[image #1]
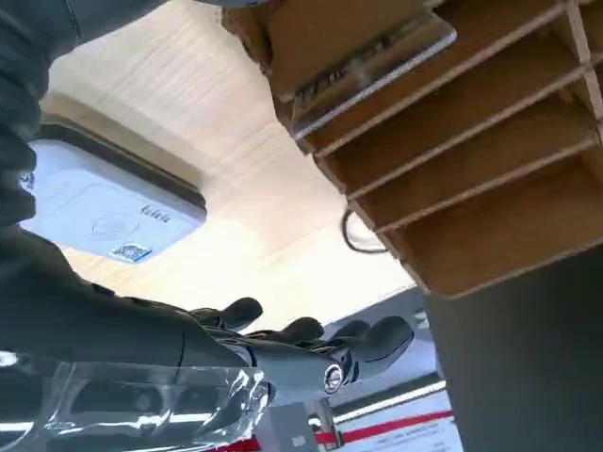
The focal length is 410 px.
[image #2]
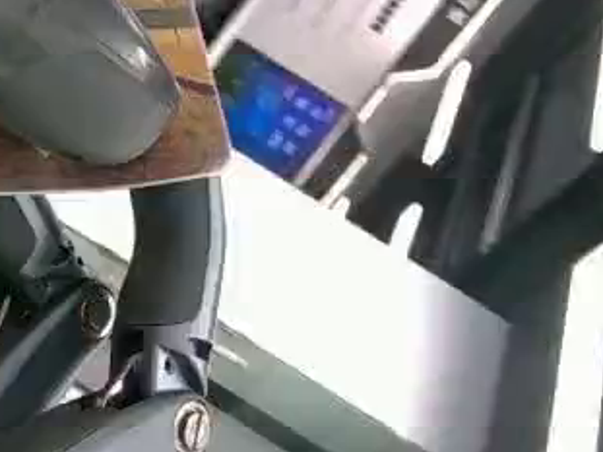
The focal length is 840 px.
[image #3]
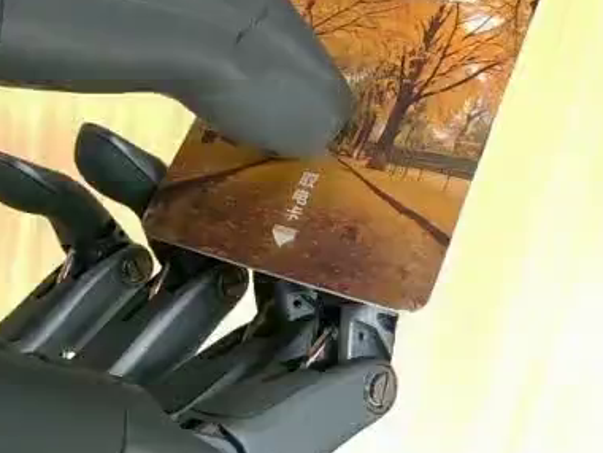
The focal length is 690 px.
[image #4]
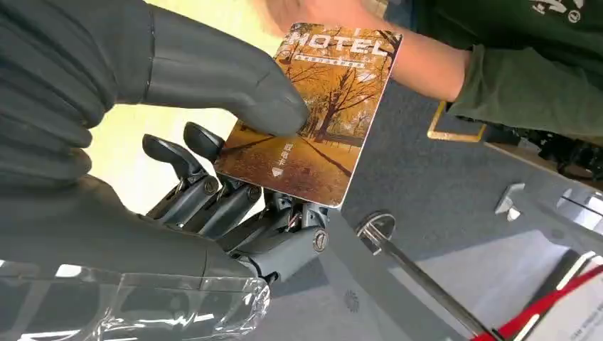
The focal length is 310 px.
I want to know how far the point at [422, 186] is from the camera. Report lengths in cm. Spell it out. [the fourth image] Two hundred fifteen centimetres
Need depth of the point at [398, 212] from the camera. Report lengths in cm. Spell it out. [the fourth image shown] Two hundred fifteen centimetres
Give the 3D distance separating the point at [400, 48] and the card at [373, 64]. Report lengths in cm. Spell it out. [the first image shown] One centimetre
